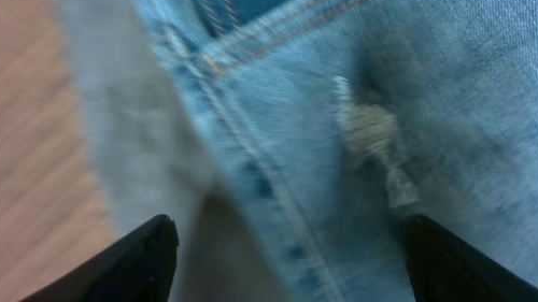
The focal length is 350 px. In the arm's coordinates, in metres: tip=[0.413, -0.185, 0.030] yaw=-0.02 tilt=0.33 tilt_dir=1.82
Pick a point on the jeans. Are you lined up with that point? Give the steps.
Jeans: pixel (421, 91)
Where the gripper would land: (295, 208)
Offset right in the picture ≈ 0.037 m
Offset up in the picture ≈ 0.039 m
Picture right, in the arm's axes = (cos(yaw), sin(yaw)) = (cos(-0.02), sin(-0.02)) = (1.000, -0.020)
Picture up, in the arm's axes = (-sin(yaw), cos(yaw)) = (0.020, 1.000)
Move = offset right * picture right + offset up * picture up = 0.037 * (1.000, -0.020) + 0.039 * (0.020, 1.000) = (0.038, 0.038) m
New position = tip + move = (0.413, -0.185) + (0.038, 0.038) = (0.451, -0.147) m
Distance to move = sqrt(0.038^2 + 0.038^2) = 0.054 m
Lined up (within 0.02 m)? 0.054 >= 0.02, so no
